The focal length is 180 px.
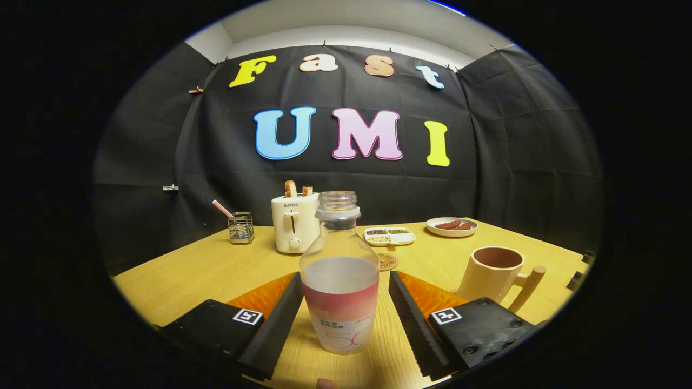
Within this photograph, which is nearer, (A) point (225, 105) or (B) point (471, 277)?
(B) point (471, 277)

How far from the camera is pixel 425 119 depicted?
0.807 metres

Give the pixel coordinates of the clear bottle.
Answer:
(339, 281)

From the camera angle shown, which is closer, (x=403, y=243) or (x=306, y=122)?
(x=403, y=243)

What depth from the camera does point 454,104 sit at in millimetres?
849

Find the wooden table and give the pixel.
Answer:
(205, 270)

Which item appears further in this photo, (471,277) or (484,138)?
(484,138)

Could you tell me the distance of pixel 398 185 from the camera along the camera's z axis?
0.798m

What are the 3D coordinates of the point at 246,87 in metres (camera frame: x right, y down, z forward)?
(-0.554, -0.695, 0.619)

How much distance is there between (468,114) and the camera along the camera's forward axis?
2.883ft

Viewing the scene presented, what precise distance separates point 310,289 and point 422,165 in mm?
851

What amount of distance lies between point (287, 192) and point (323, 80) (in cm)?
72.8

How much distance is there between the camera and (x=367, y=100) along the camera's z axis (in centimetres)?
74.1

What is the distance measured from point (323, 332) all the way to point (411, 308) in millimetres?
103

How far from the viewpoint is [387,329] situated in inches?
6.52

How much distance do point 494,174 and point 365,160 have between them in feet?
2.708

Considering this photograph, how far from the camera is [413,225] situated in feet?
2.133

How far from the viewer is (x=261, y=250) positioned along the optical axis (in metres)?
0.433

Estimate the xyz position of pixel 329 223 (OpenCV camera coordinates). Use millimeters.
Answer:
(-15, 17, 123)
